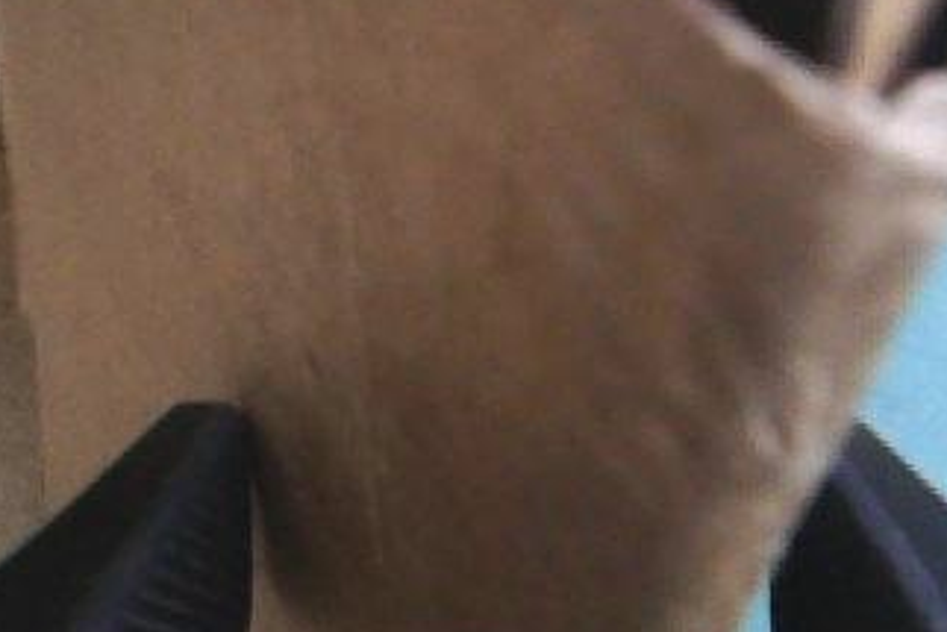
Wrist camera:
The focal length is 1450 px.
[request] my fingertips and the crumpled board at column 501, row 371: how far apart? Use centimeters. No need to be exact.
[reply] Approximately 3 centimetres
